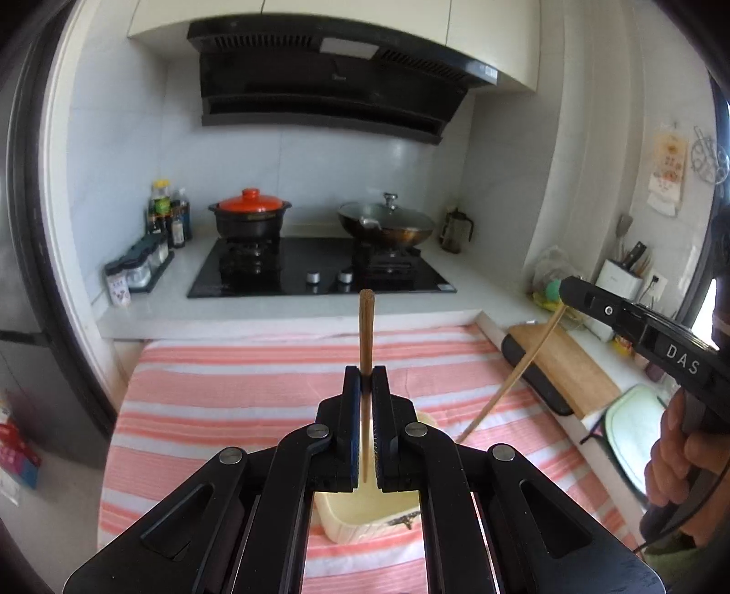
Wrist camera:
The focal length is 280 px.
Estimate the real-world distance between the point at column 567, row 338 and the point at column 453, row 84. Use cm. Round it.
90 cm
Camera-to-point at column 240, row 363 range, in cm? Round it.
53 cm
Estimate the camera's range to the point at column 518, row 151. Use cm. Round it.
79 cm
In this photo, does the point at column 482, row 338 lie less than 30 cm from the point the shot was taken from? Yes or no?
no
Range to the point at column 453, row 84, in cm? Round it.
72 cm
